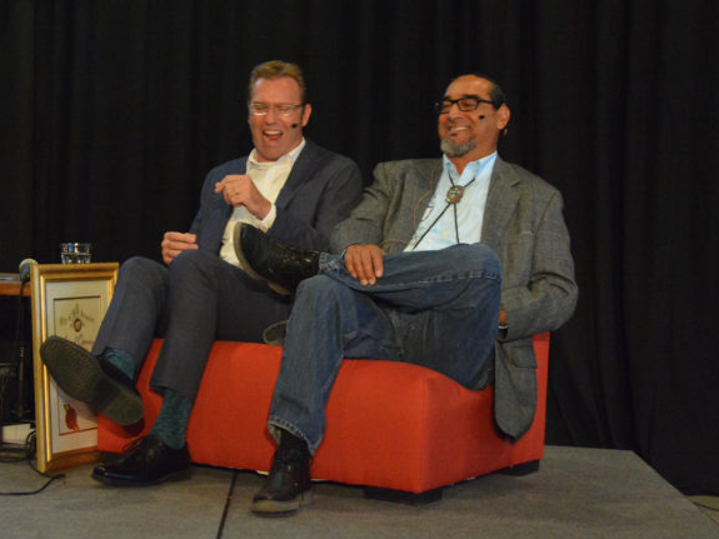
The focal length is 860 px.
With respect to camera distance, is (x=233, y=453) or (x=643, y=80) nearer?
(x=233, y=453)

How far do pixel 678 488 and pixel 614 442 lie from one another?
0.26 m

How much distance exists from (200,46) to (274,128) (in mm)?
834

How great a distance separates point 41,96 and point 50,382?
1611 millimetres

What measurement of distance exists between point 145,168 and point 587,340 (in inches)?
75.0

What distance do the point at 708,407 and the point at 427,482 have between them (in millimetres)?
1339

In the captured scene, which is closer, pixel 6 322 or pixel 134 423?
pixel 134 423

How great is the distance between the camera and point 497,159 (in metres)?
2.80

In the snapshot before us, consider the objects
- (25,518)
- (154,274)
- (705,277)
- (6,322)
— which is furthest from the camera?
(6,322)

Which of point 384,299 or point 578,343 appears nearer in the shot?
point 384,299

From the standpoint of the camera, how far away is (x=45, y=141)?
363 centimetres

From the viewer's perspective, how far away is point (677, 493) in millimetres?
2475

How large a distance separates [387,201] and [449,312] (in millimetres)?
684

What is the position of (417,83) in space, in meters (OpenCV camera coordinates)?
(0.22, -0.72, 3.30)

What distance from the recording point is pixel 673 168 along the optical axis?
3.01m

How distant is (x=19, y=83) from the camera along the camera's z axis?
355 cm

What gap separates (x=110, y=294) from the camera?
8.85 feet

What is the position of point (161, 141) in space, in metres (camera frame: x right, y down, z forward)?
(-0.82, -0.53, 3.56)

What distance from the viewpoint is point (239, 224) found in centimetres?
226

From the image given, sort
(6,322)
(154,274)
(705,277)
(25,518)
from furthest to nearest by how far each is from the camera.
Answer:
(6,322) > (705,277) > (154,274) > (25,518)

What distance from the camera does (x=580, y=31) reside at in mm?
3138

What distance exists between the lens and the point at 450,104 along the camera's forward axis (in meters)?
2.85

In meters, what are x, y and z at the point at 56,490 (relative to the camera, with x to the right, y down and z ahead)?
(-0.80, 0.59, 2.28)
